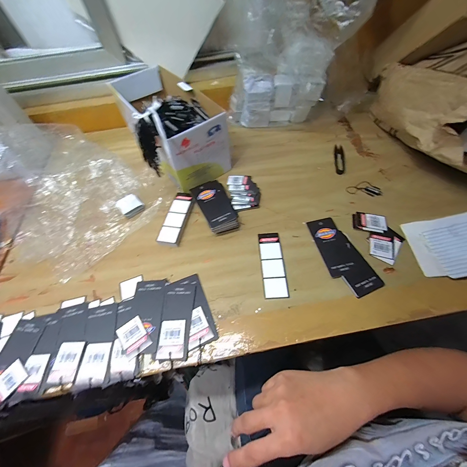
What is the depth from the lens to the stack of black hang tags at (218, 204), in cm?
44.9
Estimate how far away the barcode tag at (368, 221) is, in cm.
41.7
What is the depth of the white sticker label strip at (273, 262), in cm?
38.7
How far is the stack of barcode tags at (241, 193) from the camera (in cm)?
47.7
